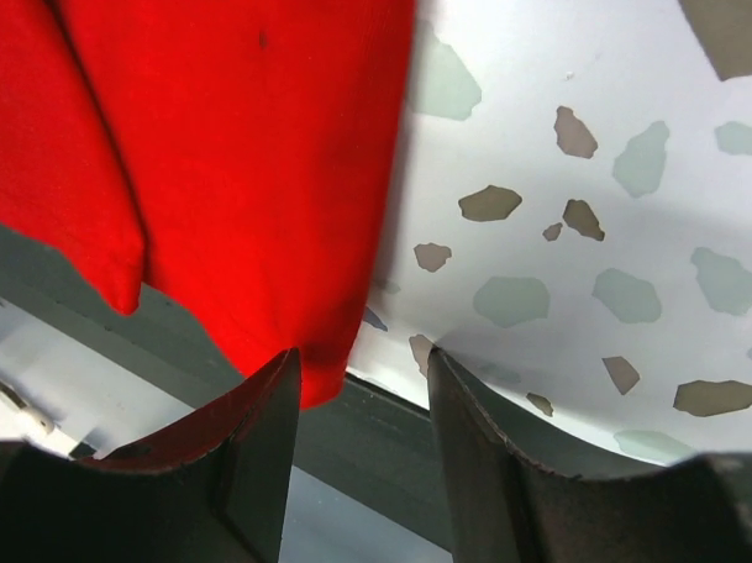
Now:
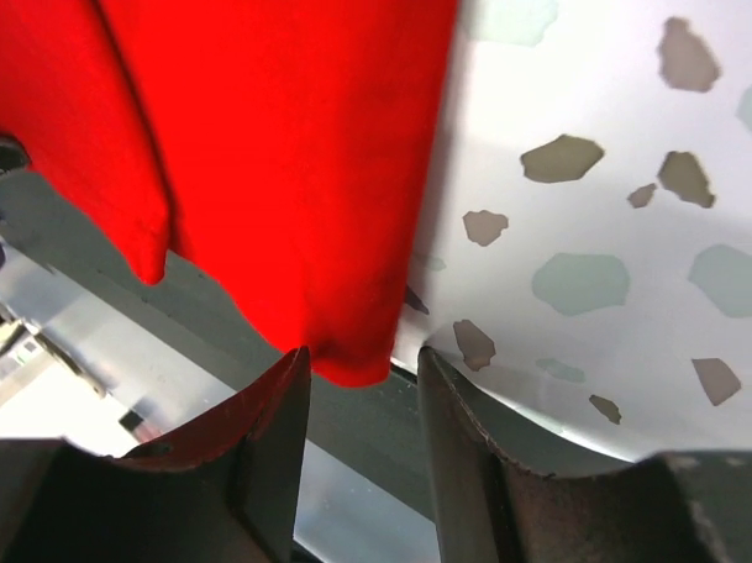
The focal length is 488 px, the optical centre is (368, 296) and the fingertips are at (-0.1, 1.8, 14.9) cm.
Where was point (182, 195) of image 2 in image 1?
[156, 232]
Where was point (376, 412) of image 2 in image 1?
[341, 423]
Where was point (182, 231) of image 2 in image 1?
[155, 263]
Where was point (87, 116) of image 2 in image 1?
[61, 160]
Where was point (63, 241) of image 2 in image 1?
[17, 273]
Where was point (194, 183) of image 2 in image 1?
[169, 221]
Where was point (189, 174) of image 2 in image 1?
[165, 213]
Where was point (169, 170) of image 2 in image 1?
[144, 210]
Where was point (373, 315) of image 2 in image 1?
[338, 334]
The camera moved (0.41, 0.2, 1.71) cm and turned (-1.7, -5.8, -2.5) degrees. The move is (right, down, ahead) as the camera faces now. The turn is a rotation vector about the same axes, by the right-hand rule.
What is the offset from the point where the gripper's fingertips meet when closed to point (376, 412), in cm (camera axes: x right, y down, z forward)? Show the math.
Match in image 1: (341, 423)
Lens distortion: small
Corrected for the turn = (341, 423) rotated by (1.7, 5.8, 2.5) degrees = (385, 407)
Shift in x = 385 − 376 = 9 px, too small to triangulate
Depth by eye ≈ 19.2 cm
Right of the camera = (x − centre x) × depth / focal length = (376 − 368) × 19.2 / 488 = 0.3 cm
Down from the camera = (y − centre y) × depth / focal length = (412 − 296) × 19.2 / 488 = 4.6 cm
Offset = (right, down, depth) − fingertips = (0.3, 4.6, 19.2) − (-0.1, 1.8, 14.9) = (0.4, 2.8, 4.3) cm
Between the fingers? no
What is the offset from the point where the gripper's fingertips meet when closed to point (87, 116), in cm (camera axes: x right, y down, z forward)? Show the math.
Match in image 1: (61, 160)
Lens distortion: small
Corrected for the turn = (61, 160) rotated by (1.7, 5.8, 2.5) degrees = (130, 141)
Shift in x = 130 − 87 = 43 px
Pixels from centre = 130 − 368 = -238 px
Depth = (focal length × move right − pixels from centre × move ahead) / shift = (488 × 0.41 − (-238) × 1.71) / 43 = (200.08 − (-406.98)) / 43 = 607.06 / 43 = 14.1 cm
Right of the camera = (x − centre x) × depth / focal length = (87 − 368) × 14.1 / 488 = -8.1 cm
Down from the camera = (y − centre y) × depth / focal length = (116 − 296) × 14.1 / 488 = -5.2 cm
Offset = (right, down, depth) − fingertips = (-8.1, -5.2, 14.1) − (-0.1, 1.8, 14.9) = (-8.0, -7.0, -0.8) cm
Between the fingers? no
